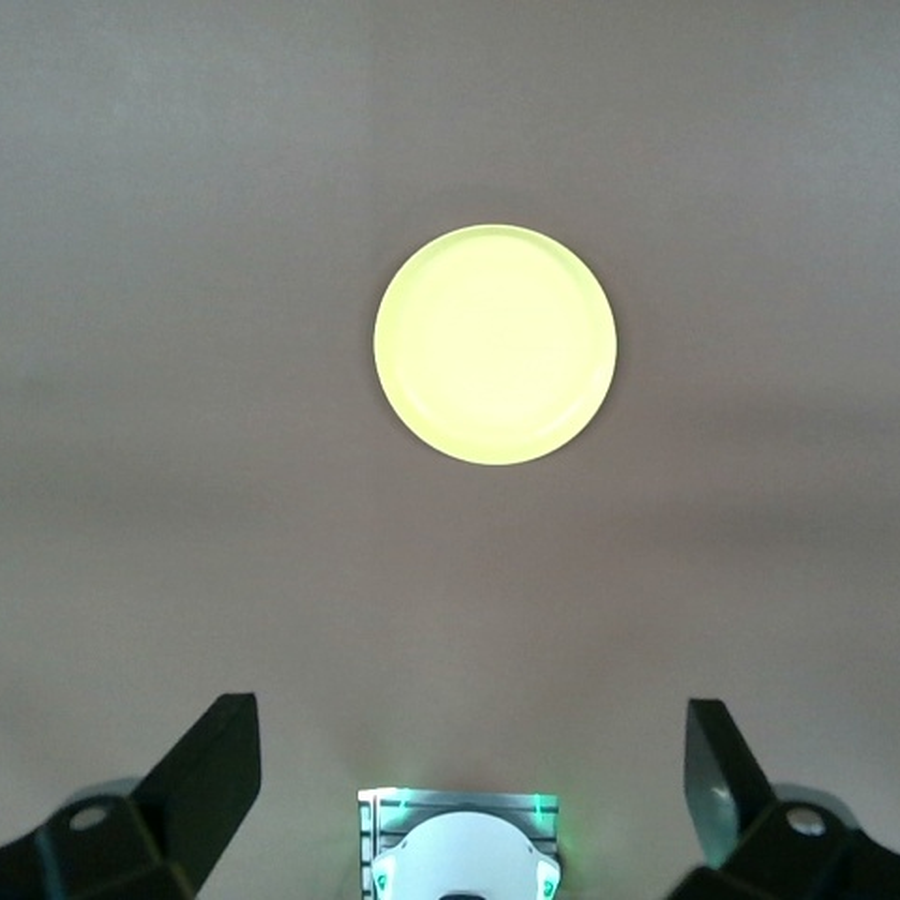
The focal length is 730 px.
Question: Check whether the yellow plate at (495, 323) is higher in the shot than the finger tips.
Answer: yes

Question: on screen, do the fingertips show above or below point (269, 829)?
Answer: above

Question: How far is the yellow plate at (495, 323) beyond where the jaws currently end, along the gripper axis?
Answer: approx. 41.3 cm

